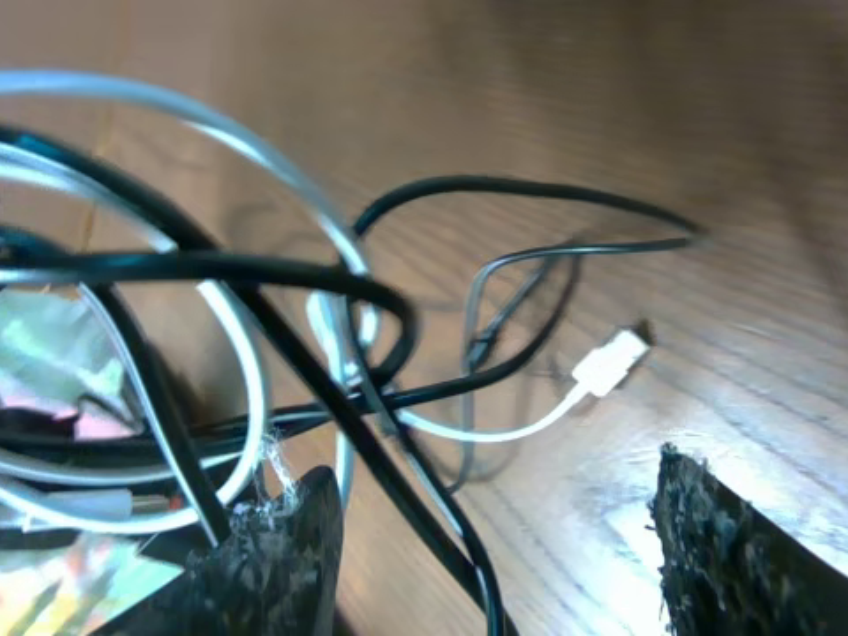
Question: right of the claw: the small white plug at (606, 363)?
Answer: Yes.

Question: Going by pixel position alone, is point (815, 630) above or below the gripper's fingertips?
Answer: Below.

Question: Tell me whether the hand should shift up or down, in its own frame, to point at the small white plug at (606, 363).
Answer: Down.

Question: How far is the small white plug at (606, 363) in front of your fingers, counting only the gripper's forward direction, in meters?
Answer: 0.119 m.

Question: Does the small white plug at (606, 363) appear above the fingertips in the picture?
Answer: Yes.

